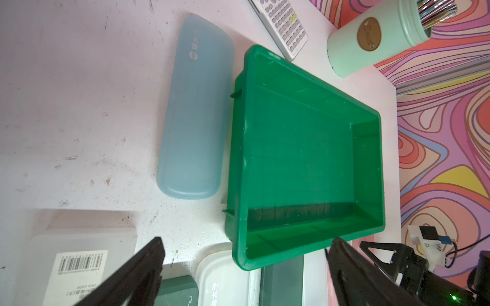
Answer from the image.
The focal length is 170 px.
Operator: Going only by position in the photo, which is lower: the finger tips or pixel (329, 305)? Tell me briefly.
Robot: Pixel (329, 305) is lower in the photo.
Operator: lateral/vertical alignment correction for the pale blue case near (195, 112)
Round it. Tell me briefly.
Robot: Shift 6 cm to the left and 3 cm up.
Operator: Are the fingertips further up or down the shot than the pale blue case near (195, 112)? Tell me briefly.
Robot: In the shot, the fingertips appear further down.
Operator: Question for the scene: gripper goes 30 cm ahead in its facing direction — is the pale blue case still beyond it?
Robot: No.
